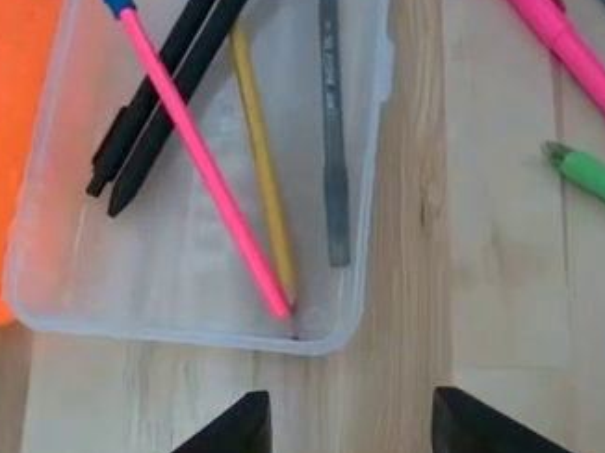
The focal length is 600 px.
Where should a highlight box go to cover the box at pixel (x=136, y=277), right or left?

left

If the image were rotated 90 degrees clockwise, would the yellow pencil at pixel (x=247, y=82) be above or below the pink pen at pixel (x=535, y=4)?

above

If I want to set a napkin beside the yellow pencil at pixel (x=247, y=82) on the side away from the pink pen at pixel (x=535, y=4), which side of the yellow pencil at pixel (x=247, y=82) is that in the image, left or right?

left

